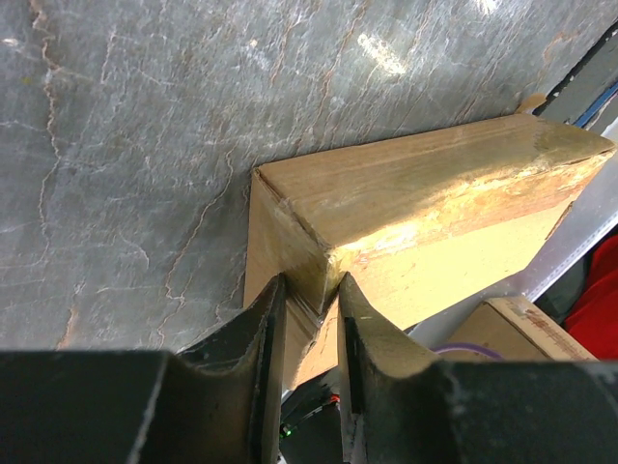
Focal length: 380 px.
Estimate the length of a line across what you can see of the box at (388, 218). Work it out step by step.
Real size ≈ 19.3 cm
Endpoints: (245, 293), (569, 126)
Size in pixels = √((569 - 245)² + (293 - 126)²) = 365 px
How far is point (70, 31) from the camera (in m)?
0.086
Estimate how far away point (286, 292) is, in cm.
14.3
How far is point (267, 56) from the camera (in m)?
0.116
